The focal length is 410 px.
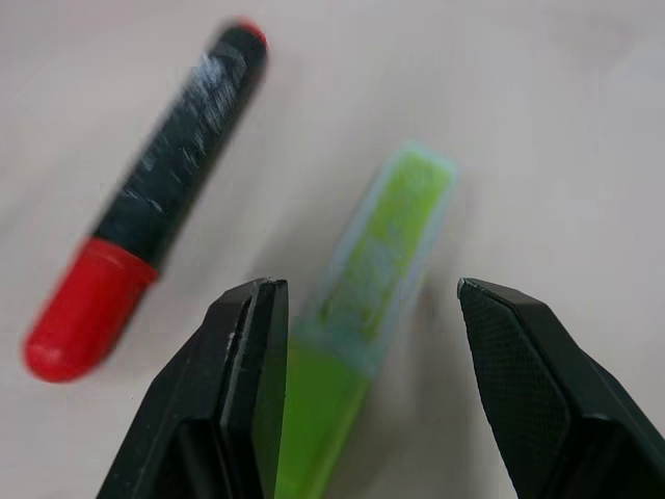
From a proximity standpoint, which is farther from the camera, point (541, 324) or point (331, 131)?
point (331, 131)

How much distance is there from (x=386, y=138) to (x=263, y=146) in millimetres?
43

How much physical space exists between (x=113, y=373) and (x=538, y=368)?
0.317ft

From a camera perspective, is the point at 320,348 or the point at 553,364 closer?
the point at 553,364

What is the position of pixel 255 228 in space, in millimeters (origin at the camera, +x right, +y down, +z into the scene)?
(-22, -6, 123)

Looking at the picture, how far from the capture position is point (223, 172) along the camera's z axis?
0.425ft

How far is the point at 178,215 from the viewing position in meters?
0.12

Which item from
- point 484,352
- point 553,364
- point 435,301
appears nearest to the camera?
point 553,364

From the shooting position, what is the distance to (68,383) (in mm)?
98

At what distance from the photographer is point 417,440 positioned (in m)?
0.10

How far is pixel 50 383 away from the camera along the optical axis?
95mm

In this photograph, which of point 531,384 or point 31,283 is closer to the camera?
point 531,384

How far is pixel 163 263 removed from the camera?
115mm

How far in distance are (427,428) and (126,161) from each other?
11.8 cm

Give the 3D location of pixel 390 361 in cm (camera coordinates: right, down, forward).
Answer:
(1.7, 3.0, 11.1)

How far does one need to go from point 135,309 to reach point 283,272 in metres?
0.04

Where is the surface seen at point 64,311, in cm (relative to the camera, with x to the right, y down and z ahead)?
(-6.3, 1.5, 9.7)

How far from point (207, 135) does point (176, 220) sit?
2.9cm

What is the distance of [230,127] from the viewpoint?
0.14 metres

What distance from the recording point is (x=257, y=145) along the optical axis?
0.445ft

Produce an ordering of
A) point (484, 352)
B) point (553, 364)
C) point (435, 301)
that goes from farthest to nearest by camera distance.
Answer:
point (435, 301)
point (484, 352)
point (553, 364)

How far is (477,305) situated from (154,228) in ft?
0.28

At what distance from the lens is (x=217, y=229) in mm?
121
